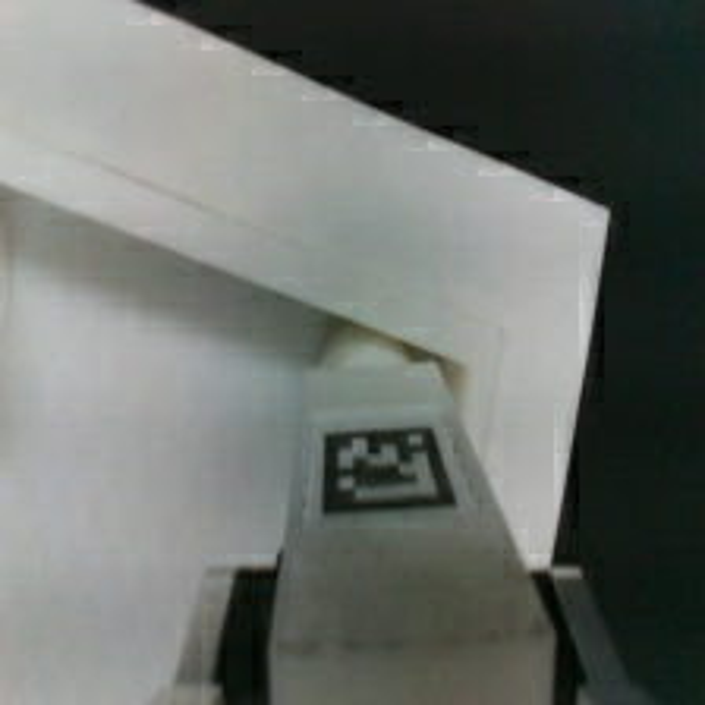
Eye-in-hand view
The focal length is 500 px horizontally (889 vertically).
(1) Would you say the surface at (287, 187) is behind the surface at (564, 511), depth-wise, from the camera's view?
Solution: no
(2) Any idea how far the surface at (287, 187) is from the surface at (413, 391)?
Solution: 39 mm
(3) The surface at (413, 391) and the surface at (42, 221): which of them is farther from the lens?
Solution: the surface at (42, 221)
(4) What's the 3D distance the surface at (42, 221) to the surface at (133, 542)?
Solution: 55 mm
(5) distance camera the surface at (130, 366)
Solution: 138 mm
